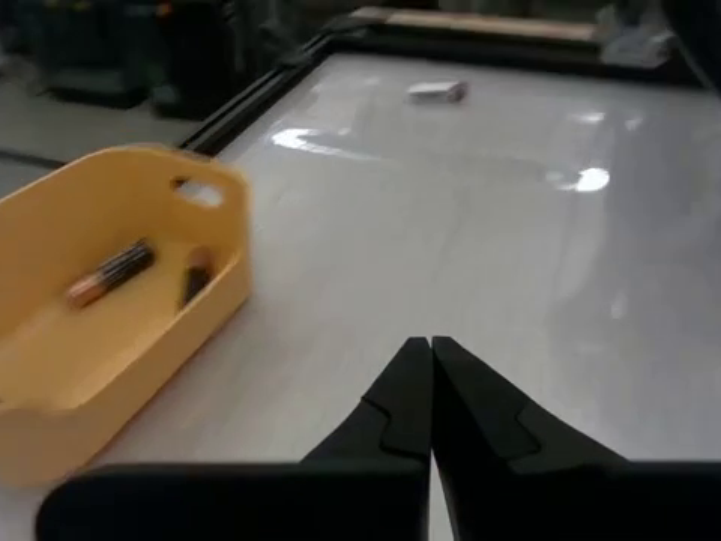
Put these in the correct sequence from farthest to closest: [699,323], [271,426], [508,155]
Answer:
1. [508,155]
2. [699,323]
3. [271,426]

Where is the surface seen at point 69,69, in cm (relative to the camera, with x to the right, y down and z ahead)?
(-145.0, -100.2, 248.3)

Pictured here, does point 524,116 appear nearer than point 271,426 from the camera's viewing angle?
No

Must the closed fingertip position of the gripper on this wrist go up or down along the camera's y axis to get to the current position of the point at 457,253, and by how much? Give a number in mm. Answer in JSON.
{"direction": "up", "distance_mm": 30}

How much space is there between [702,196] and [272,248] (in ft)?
0.924

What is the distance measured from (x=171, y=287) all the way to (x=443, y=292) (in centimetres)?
14.3

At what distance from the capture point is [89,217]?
26.2 cm

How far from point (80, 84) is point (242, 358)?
2820 millimetres

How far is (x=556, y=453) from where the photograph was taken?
5.7 centimetres

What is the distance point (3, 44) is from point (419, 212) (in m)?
3.522

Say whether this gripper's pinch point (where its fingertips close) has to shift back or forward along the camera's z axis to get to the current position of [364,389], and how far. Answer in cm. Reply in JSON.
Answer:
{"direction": "forward", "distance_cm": 10.3}

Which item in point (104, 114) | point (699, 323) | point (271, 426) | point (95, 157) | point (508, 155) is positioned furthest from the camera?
point (104, 114)

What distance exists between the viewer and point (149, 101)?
2.495 meters

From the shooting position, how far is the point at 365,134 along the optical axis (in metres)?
0.389

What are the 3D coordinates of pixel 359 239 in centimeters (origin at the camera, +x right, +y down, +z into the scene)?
(0.0, -1.8, 29.1)

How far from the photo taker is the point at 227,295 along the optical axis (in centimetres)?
23.3

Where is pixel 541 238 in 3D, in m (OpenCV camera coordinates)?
(0.108, -0.019, 0.286)

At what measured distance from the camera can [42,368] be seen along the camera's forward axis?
0.732 feet

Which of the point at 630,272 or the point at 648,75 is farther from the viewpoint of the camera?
the point at 648,75

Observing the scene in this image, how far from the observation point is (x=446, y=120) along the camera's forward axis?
403 millimetres

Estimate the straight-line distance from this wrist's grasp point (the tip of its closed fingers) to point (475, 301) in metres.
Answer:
0.148

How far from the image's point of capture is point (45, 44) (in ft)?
7.968

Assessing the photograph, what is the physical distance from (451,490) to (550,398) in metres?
0.139

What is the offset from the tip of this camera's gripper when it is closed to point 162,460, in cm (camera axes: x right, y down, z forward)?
(-9.2, 5.4, 8.3)

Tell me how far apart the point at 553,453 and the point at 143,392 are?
0.610 feet

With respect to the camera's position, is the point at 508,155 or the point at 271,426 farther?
the point at 508,155

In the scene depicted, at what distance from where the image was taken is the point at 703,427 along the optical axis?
19.1 centimetres
